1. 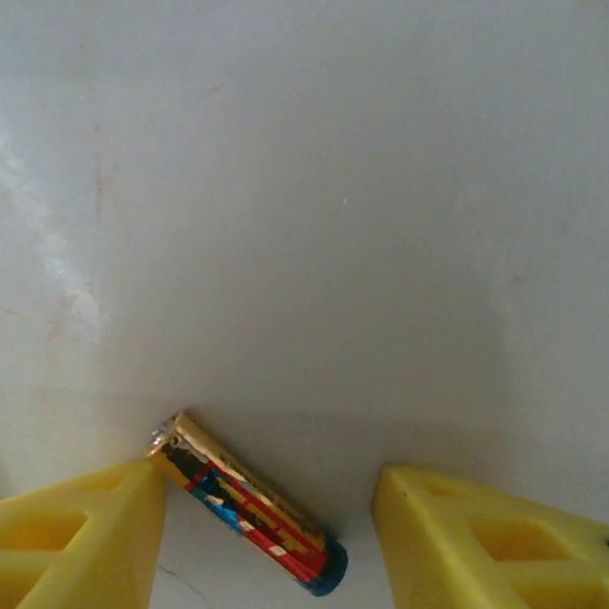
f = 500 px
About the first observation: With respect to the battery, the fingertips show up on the right side of the frame.
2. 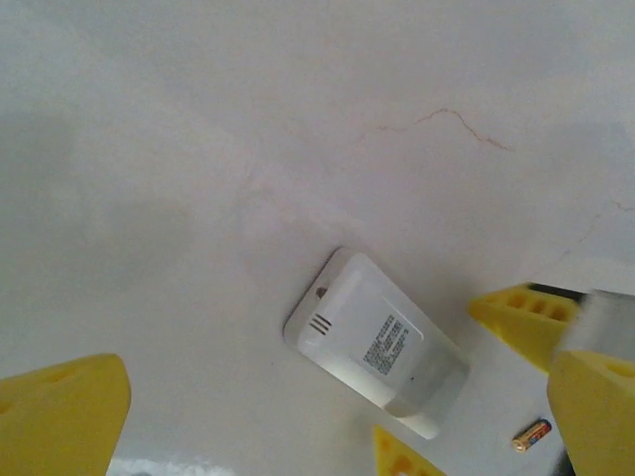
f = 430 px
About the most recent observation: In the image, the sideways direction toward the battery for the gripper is right.
